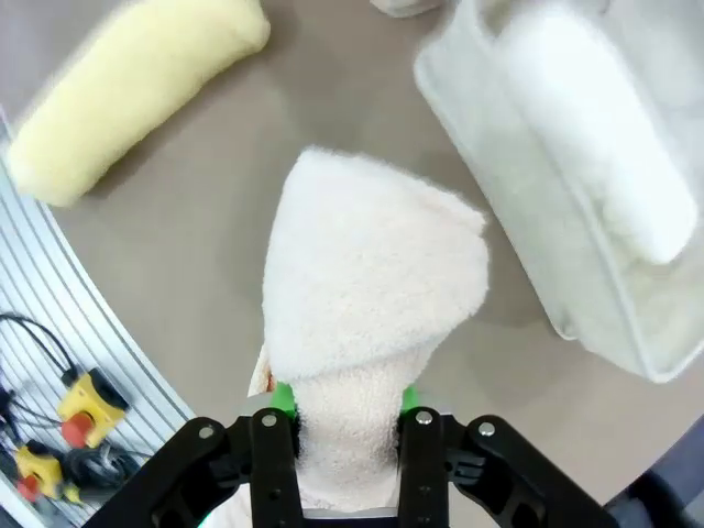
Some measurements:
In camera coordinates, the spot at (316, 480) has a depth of 12.5cm.
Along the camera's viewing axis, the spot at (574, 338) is 32.3cm out.
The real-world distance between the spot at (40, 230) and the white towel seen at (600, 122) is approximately 62.3cm.
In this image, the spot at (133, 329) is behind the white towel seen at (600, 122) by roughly 9.3cm.
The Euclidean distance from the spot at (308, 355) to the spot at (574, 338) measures 30.3cm.
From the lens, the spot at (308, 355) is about 11.4cm away.
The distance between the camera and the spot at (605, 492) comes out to 37.7cm.
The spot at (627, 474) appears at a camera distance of 37.4cm.
